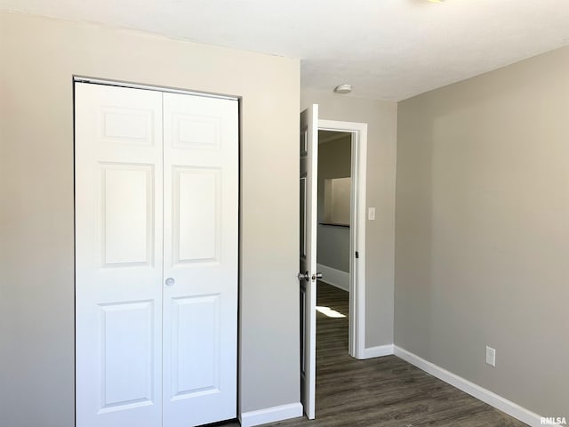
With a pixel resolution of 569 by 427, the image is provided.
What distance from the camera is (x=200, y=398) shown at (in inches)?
90.4

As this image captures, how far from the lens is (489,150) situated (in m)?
2.66

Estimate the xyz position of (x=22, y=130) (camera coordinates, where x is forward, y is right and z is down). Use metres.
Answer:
(1.88, -1.34, -0.43)

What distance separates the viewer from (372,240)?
345 centimetres

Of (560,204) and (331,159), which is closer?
(560,204)

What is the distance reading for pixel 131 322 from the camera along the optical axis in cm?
213

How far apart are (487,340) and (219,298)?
77.4 inches

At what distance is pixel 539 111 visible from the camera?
2.35 meters

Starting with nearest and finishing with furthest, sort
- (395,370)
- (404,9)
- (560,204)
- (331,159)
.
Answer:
(404,9) → (560,204) → (395,370) → (331,159)

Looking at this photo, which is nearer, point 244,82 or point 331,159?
point 244,82

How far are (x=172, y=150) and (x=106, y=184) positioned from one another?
41cm

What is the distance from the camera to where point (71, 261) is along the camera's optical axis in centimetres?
198

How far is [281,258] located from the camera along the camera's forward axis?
2426 mm

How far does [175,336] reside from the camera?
223 centimetres

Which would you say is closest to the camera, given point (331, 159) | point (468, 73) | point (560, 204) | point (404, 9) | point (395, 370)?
point (404, 9)

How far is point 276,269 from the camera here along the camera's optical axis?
7.93ft

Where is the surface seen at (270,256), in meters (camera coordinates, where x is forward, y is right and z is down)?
(2.40, -0.09, 0.28)

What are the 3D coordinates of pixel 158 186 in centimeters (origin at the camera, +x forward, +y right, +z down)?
(217, -74, -16)

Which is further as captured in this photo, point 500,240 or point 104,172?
point 500,240

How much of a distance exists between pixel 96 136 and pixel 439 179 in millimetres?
2571

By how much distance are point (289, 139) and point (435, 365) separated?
227 centimetres

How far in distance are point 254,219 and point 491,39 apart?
1.75 meters

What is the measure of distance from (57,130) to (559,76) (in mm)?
2925
